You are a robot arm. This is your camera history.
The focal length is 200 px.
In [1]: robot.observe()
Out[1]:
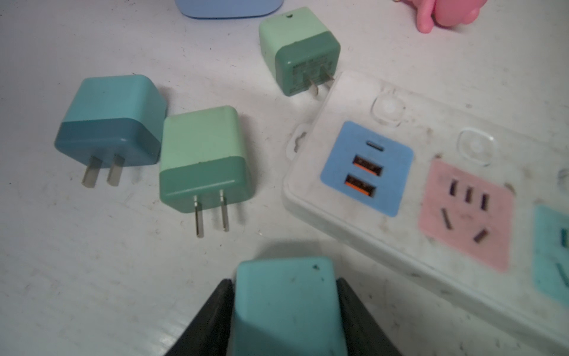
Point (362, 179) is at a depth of 8.7 centimeters.
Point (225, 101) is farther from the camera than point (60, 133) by 4.0 centimeters.
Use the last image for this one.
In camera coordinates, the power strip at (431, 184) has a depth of 8.6 centimeters.
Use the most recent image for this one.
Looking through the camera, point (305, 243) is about 10.6 centimeters away.
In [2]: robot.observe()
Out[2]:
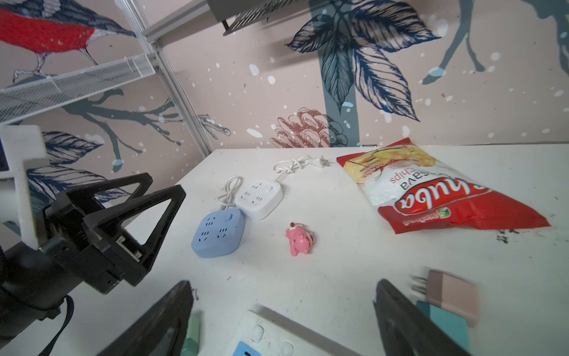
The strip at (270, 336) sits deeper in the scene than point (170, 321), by 16.4 centimeters.
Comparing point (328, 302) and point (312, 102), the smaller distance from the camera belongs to point (328, 302).
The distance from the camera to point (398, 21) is 40.9 centimeters.
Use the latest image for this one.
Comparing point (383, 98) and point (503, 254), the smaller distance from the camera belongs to point (503, 254).
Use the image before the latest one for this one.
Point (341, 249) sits 10.5 centimeters from the camera.
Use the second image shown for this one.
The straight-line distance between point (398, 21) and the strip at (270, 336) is 56.5 centimeters.
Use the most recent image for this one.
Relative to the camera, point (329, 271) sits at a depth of 31.4 centimeters.
